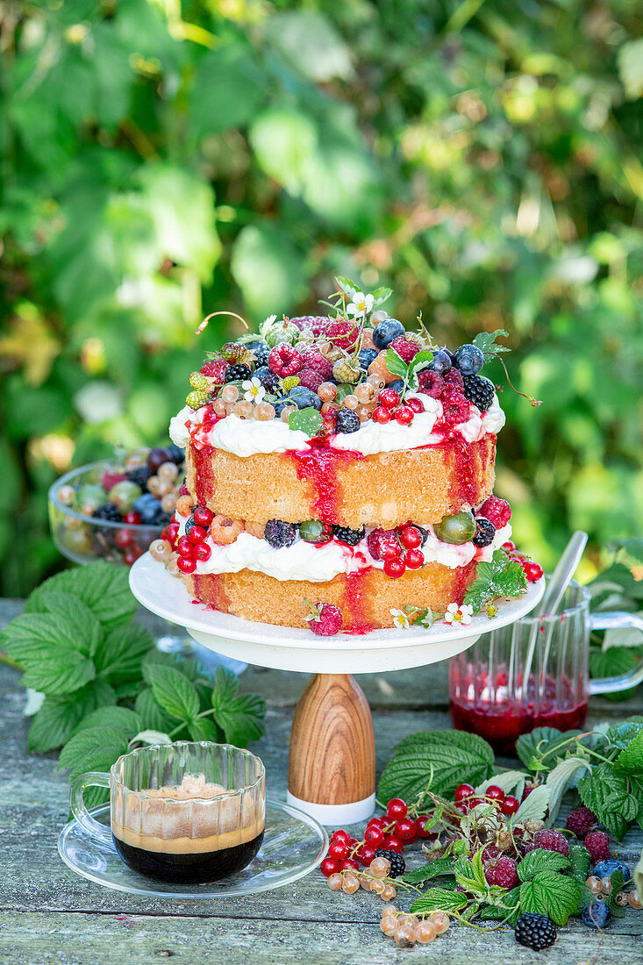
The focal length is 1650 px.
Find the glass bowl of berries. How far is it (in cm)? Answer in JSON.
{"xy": [117, 504], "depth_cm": 115.6}
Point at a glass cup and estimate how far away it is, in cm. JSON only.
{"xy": [182, 811], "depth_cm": 85.6}
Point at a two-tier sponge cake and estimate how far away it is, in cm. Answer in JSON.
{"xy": [335, 474], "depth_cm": 89.9}
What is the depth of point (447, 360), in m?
0.93
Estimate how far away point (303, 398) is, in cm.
90.0
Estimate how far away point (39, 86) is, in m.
1.42
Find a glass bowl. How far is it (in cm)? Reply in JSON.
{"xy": [93, 529], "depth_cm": 115.9}
